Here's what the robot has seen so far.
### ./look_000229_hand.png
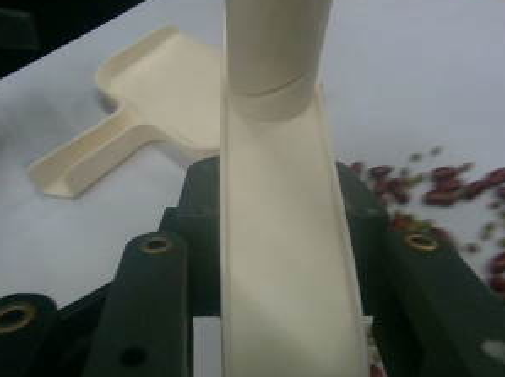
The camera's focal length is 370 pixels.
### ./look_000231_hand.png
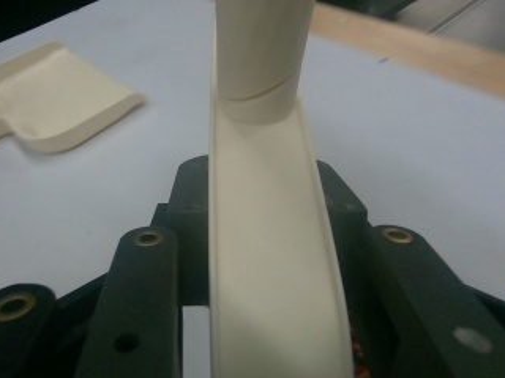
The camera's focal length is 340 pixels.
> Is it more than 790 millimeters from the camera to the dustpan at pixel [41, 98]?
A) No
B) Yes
A) No
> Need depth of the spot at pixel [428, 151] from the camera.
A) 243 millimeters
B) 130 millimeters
A) 243 millimeters
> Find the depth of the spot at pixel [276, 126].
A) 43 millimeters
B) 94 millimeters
B) 94 millimeters
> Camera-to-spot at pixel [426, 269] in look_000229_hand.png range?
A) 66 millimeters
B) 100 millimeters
A) 66 millimeters
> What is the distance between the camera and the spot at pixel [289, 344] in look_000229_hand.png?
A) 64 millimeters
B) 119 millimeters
A) 64 millimeters
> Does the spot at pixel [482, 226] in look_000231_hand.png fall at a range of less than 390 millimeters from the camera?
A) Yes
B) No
A) Yes
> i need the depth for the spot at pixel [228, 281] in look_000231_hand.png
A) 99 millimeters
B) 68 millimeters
B) 68 millimeters
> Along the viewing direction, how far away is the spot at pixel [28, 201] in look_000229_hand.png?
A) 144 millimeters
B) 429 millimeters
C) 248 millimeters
C) 248 millimeters
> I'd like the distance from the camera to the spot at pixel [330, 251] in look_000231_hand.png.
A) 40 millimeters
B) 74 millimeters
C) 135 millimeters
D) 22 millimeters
B) 74 millimeters
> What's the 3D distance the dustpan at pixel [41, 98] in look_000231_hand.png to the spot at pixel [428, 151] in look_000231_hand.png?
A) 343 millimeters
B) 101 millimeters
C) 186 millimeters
A) 343 millimeters
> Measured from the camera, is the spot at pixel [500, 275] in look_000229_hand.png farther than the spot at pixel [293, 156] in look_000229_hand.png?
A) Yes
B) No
A) Yes
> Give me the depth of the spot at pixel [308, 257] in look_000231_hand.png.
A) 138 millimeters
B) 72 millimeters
B) 72 millimeters
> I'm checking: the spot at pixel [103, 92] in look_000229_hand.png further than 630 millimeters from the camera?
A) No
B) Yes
A) No
